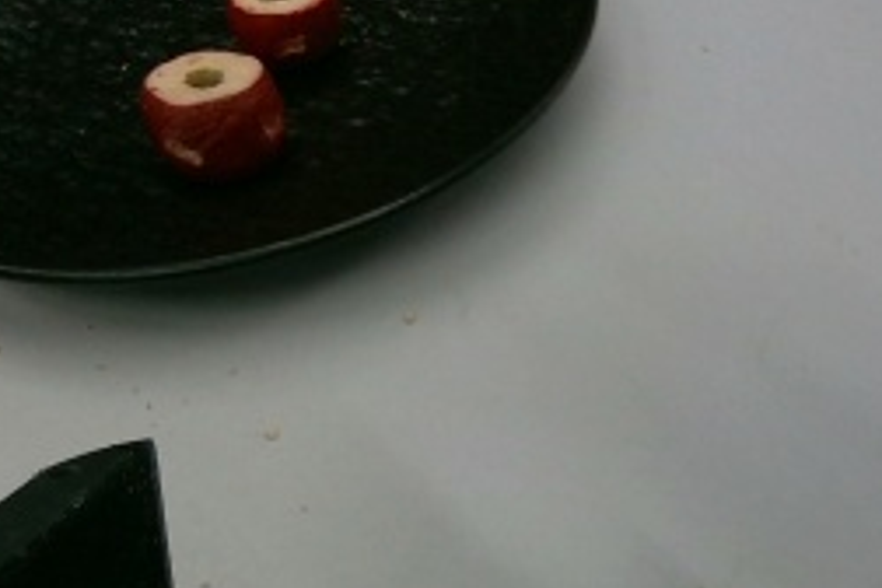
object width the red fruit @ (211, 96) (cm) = 2.9
